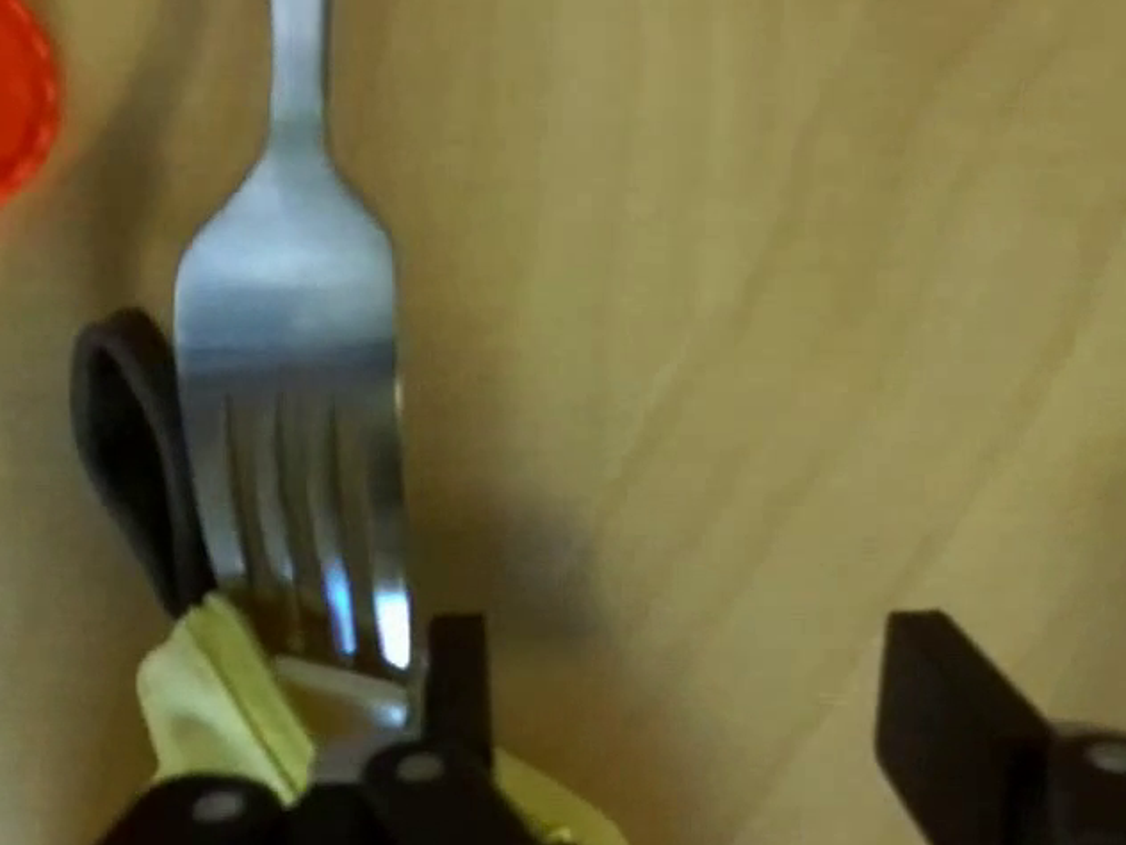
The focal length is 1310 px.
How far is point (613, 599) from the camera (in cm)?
19.8
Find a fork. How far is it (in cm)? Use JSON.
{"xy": [285, 264], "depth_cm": 15.7}
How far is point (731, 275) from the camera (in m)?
0.193
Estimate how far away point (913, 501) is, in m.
0.205
